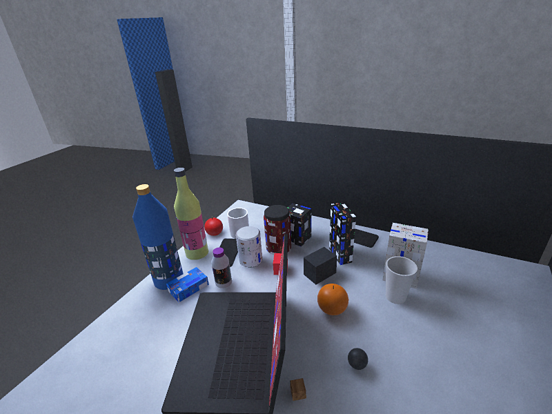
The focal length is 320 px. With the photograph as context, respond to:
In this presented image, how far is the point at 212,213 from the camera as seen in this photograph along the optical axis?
2908 mm

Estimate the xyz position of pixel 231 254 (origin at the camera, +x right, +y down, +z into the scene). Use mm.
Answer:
(-144, 155, 1051)

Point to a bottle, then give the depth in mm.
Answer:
(156,238), 853 mm

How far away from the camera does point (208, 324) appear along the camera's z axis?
0.810 metres

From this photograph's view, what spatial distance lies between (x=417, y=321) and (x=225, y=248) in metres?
0.605

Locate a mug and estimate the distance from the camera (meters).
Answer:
(237, 221), 1.103 meters

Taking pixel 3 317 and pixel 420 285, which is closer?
pixel 420 285

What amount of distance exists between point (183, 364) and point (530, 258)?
1.141 m

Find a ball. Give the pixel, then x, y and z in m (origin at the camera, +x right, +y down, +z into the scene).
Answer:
(357, 359), at (0.171, 0.319, 0.680)

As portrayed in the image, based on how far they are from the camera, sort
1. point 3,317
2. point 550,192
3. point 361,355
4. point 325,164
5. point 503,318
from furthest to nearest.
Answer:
point 3,317 → point 325,164 → point 550,192 → point 503,318 → point 361,355

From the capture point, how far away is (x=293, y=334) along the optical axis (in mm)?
785

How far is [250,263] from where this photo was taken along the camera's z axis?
993mm

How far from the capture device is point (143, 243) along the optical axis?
0.866 meters

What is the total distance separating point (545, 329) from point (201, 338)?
0.813 meters

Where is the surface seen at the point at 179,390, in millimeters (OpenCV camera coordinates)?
(-200, 377, 669)

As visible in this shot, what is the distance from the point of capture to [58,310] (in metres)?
1.998

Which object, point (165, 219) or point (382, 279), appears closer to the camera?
point (165, 219)

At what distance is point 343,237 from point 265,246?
266 mm

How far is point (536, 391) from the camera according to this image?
643 mm

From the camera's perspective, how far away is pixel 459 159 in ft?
3.442
